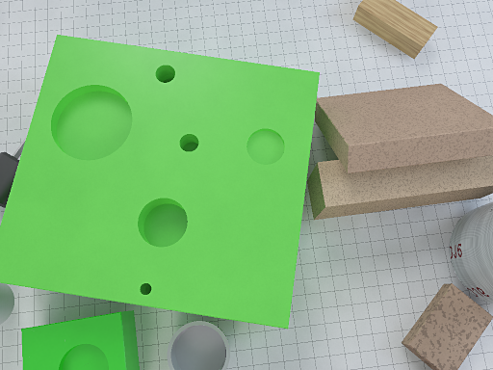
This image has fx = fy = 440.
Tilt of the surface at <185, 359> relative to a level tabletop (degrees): 0
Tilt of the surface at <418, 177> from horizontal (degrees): 0
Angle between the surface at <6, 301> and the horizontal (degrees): 83
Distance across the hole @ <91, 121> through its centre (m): 0.05
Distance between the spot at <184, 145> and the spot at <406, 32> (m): 0.21
